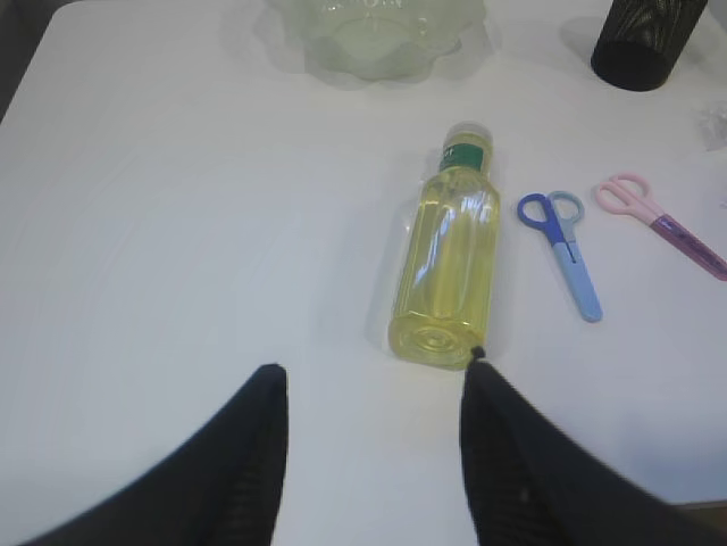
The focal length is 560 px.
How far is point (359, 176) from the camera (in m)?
0.49
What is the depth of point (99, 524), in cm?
6.4
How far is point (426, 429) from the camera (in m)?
0.35
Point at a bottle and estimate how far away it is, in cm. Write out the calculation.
Position in the image: (437, 323)
Endpoints: (411, 234), (494, 255)
Apparent size = sqrt((494 - 411)^2 + (255 - 234)^2) = 86 px
Actual size ≈ 5.8 cm
Depth = focal length * actual size / apparent size = 560 * 5.8 / 86 = 37.8 cm
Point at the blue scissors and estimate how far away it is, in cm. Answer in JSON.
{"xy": [557, 226], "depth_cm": 45.1}
